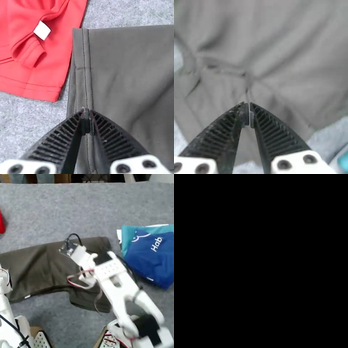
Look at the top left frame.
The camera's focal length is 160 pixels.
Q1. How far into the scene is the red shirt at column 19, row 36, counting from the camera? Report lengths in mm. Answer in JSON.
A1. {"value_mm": 189}

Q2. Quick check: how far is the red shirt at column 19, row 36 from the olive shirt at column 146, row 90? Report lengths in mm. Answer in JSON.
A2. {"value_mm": 155}

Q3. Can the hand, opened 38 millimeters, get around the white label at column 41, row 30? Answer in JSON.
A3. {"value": true}

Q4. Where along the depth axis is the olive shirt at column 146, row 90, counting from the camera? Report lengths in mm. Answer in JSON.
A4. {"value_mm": 181}

